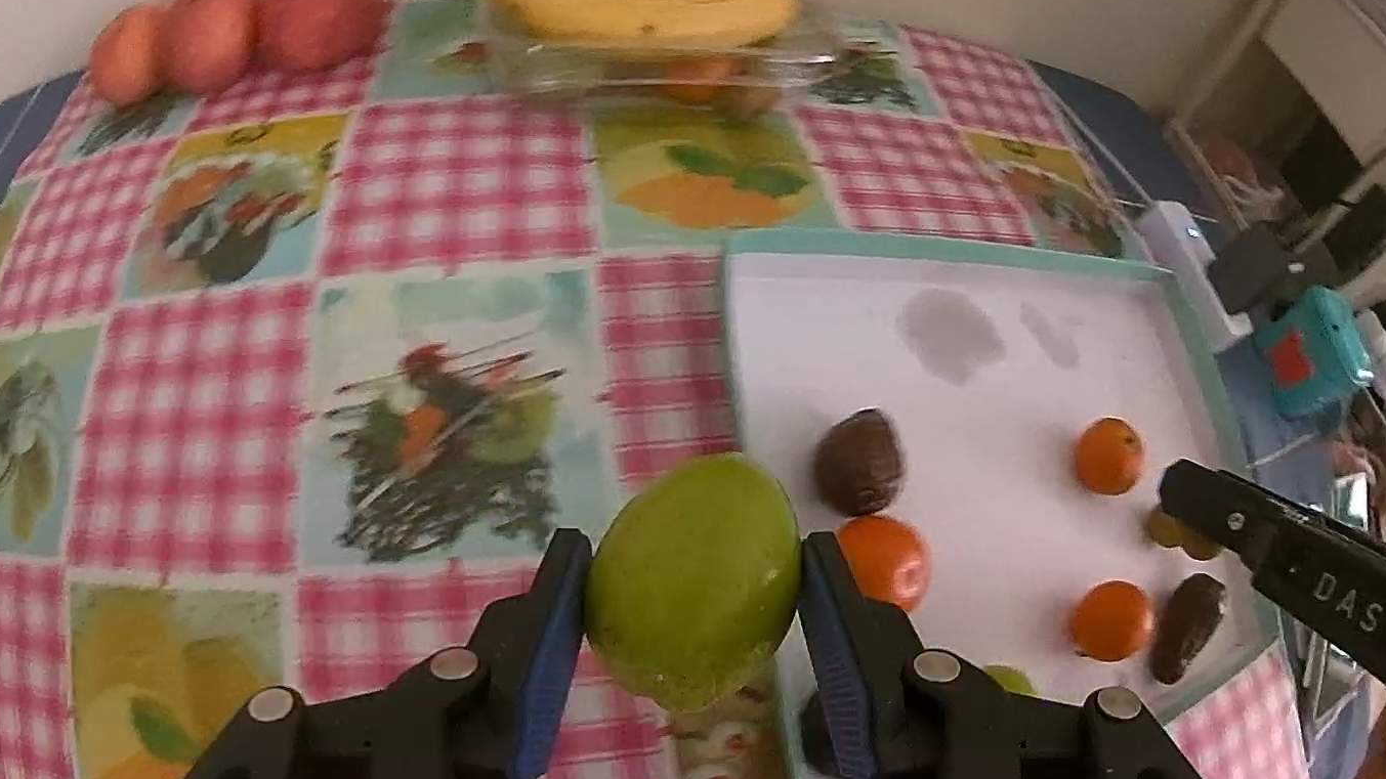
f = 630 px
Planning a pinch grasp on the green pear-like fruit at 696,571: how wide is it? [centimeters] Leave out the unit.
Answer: 3.5
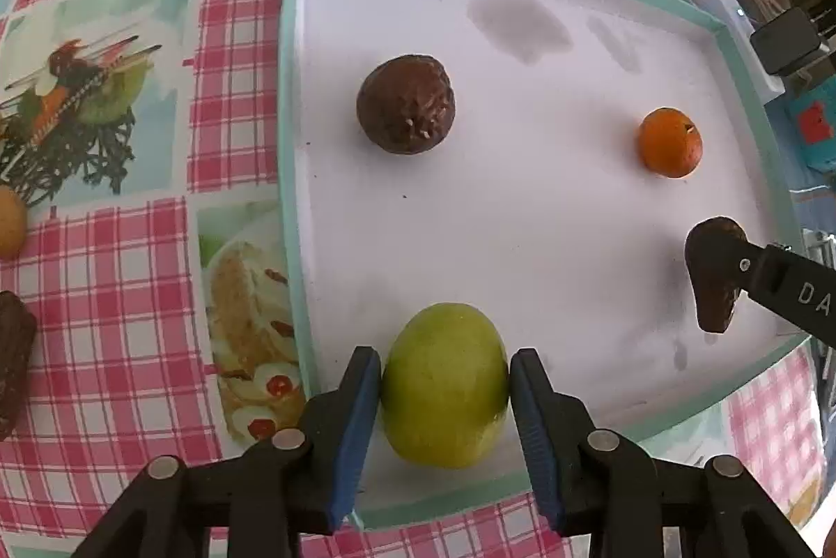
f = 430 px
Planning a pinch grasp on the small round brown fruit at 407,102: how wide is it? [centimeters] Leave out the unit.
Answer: 3.4
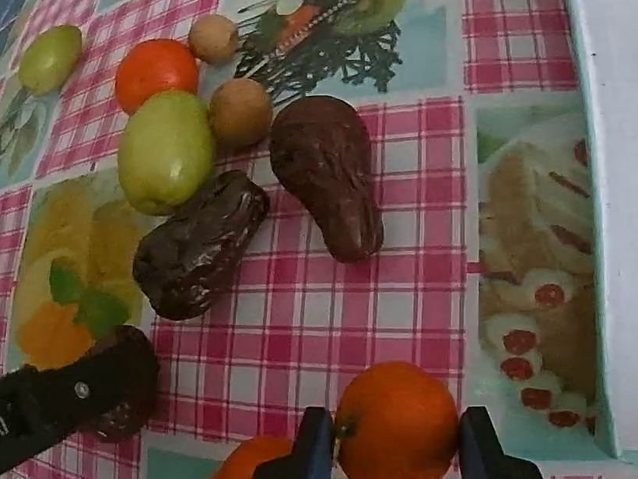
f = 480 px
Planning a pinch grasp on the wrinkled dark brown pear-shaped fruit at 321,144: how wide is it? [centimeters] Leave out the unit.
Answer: 2.7
